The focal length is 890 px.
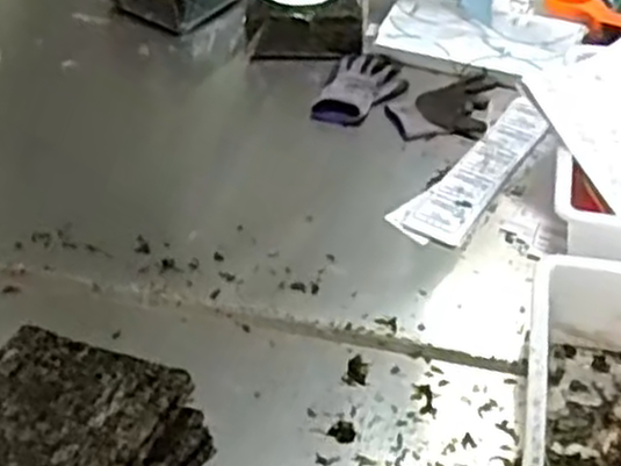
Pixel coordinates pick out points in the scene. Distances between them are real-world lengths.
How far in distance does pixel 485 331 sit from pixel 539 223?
195 mm

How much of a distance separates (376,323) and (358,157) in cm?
31.0

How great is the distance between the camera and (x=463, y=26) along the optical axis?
4.546 feet

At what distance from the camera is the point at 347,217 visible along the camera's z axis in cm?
114.4

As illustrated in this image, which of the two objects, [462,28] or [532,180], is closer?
[532,180]

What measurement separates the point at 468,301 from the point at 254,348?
251 mm

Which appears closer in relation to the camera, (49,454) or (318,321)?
(49,454)

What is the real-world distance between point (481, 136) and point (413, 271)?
0.910 ft

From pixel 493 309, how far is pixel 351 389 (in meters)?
0.200

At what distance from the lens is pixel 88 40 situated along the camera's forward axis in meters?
1.636

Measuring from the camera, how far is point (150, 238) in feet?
3.721

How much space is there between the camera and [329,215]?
1.155m

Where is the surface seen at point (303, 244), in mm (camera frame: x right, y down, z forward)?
(-8, 15, 1111)

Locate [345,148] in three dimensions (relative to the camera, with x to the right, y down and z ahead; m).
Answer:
(0.049, -0.119, 1.249)

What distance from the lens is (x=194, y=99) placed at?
1639 millimetres

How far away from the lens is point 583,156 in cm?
105.2

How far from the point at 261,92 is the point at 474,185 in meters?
0.455

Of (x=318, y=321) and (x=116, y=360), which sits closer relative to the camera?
(x=116, y=360)

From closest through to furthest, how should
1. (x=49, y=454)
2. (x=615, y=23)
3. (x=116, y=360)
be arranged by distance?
(x=49, y=454) < (x=116, y=360) < (x=615, y=23)

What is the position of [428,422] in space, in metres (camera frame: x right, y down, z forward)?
(0.120, 0.192, 0.895)

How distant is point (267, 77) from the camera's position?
144.1 centimetres

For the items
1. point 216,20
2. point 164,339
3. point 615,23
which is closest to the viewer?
point 164,339

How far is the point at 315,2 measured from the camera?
1.410 metres
